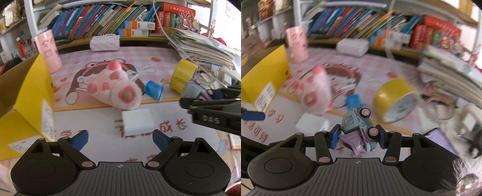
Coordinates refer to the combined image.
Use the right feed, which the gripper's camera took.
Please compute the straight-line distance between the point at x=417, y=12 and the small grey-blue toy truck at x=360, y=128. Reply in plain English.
24.6 inches

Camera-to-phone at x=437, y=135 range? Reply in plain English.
7.1 inches or so.

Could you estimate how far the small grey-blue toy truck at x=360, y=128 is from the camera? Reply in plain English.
That's 4.7 inches.

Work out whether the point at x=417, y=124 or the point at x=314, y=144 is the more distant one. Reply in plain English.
The point at x=417, y=124 is farther.

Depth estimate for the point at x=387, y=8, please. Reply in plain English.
Around 15.4 inches.

